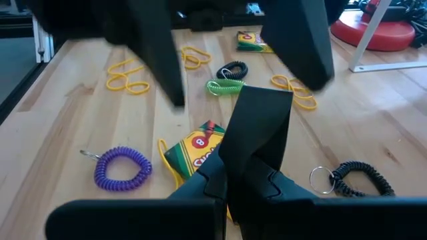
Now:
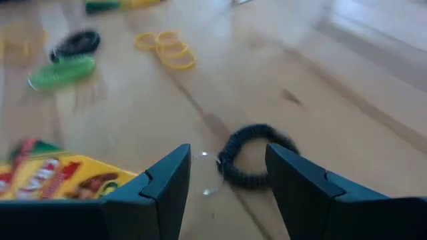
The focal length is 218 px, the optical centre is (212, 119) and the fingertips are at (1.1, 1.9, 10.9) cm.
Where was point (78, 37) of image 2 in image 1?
[234, 65]
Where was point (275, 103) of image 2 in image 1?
[376, 153]
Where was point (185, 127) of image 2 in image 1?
[307, 148]
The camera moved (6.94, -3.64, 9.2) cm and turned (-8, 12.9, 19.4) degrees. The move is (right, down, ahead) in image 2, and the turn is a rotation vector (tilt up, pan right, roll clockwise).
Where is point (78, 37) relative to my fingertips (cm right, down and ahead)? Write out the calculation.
Match in image 1: (234, 65)
Lens distortion: small
Corrected for the turn = (234, 65) rotated by (8, -12.9, -19.4) degrees = (160, 35)
Disparity in x = 160 - 78 = 82 px
Pixels from centre = 160 - 212 = -52 px
Depth = (focal length * move right - pixels from centre * move ahead) / disparity = (218 * 6.94 - (-52) * 9.2) / 82 = (1512.92 - (-478.4)) / 82 = 1991.32 / 82 = 24.3 cm
Right of the camera ~ -15.2 cm
Down from the camera ~ -9.2 cm
From the fingertips = (right, down, depth) - fingertips = (-15.2, -9.2, 24.3) - (1.1, 1.9, 10.9) = (-16.3, -11.1, 13.4) cm
Is that point where the fingertips would close? no
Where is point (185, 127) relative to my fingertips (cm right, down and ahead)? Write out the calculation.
Match in image 1: (307, 148)
Lens distortion: small
Corrected for the turn = (307, 148) rotated by (8, -12.9, -19.4) degrees = (253, 94)
Disparity in x = 253 - 185 = 68 px
Pixels from centre = 253 - 212 = 41 px
Depth = (focal length * move right - pixels from centre * move ahead) / disparity = (218 * 6.94 - 41 * 9.2) / 68 = (1512.92 - 377.2) / 68 = 1135.72 / 68 = 16.7 cm
Right of the camera = (x - centre x) * depth / focal length = (185 - 212) * 16.7 / 218 = -2.1 cm
Down from the camera = (y - centre y) * depth / focal length = (127 - 119) * 16.7 / 218 = 0.6 cm
From the fingertips = (right, down, depth) - fingertips = (-2.1, 0.6, 16.7) - (1.1, 1.9, 10.9) = (-3.2, -1.3, 5.8) cm
Is that point where the fingertips would close? no
